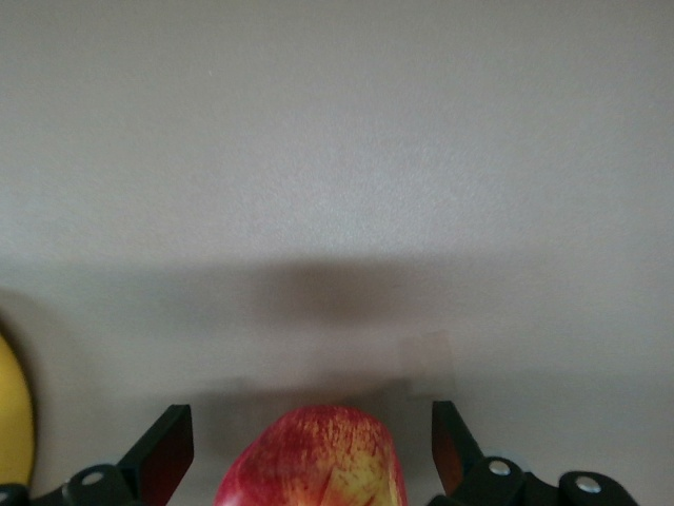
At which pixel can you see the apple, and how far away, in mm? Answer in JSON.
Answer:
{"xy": [315, 458], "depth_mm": 141}

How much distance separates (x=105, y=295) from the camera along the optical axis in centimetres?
18.9

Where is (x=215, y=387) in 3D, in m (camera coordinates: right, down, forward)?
(-0.058, 0.060, 0.189)

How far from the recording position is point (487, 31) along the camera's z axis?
18.1 cm

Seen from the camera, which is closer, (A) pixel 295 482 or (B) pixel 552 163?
(A) pixel 295 482

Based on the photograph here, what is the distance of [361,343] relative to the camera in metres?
0.187

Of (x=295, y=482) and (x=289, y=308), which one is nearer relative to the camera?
(x=295, y=482)

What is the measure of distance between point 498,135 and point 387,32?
0.224 feet

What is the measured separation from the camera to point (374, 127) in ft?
0.603

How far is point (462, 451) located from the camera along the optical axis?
0.115m

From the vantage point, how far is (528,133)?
0.182m

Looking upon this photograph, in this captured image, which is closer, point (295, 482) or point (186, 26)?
point (295, 482)

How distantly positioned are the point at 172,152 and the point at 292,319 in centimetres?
9.4

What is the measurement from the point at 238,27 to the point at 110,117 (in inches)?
2.82

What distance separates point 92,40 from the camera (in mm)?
185

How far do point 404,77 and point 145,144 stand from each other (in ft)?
0.400

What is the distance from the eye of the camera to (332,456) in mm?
141

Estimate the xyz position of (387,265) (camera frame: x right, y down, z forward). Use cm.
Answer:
(2.1, 0.3, 18.6)
